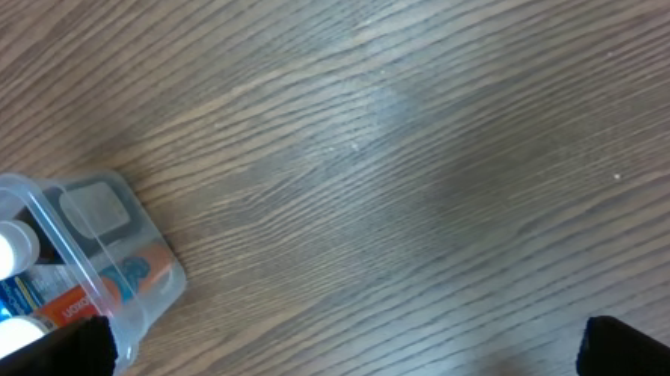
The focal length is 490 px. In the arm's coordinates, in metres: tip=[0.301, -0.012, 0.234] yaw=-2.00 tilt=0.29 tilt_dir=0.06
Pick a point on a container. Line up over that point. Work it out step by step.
Container: pixel (83, 210)
Going straight down, the gripper lands at: (391, 153)
Gap right in the picture ≈ -0.191 m
Gap up in the picture ≈ -0.032 m
Picture right, in the arm's axes = (cos(yaw), sin(yaw)) = (cos(-2.00), sin(-2.00)) = (-0.416, -0.909)
Picture up, in the arm's axes = (-sin(yaw), cos(yaw)) = (0.909, -0.416)
Move = gap right · picture right + gap up · picture up = -0.191 · (-0.416, -0.909) + (-0.032) · (0.909, -0.416) = (0.050, 0.187) m
Goal = tip + move = (0.301, -0.012) + (0.050, 0.187) = (0.351, 0.175) m
Distance to move = √(0.050² + 0.187²) = 0.194 m
Already lined up (within 0.02 m)? 0.194 ≥ 0.02, so no
